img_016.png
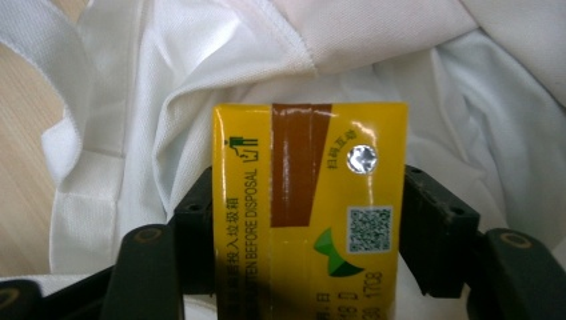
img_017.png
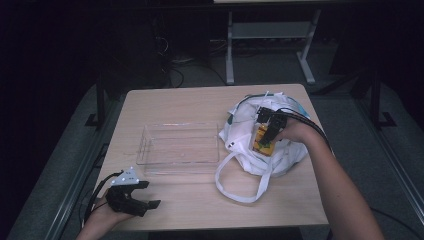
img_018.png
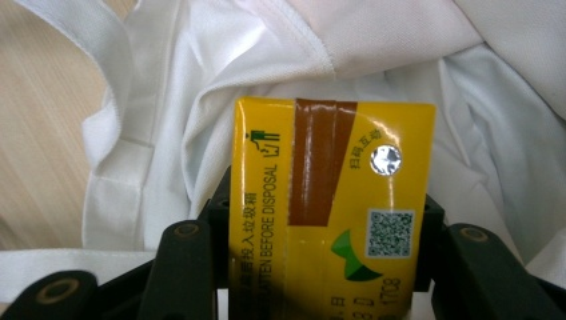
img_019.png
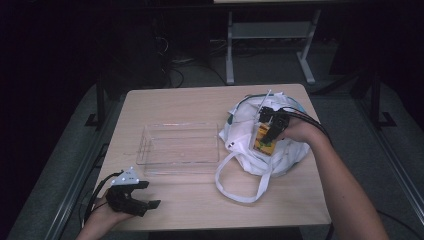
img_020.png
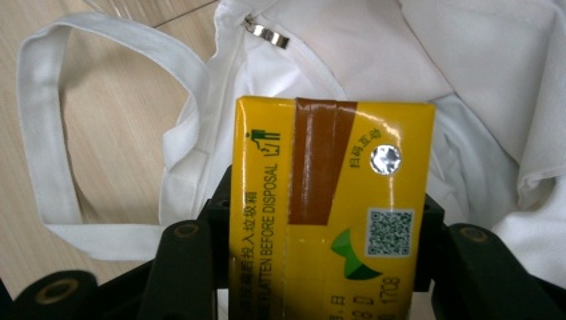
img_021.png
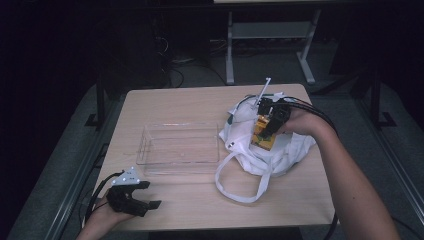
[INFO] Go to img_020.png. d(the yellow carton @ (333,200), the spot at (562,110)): 140 millimeters
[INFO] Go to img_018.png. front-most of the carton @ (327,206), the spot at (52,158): the carton @ (327,206)
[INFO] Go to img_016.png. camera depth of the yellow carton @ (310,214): 65 millimeters
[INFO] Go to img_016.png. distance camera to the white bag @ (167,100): 117 millimeters
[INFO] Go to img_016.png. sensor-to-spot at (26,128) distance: 153 millimeters
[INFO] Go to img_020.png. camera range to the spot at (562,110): 135 millimeters
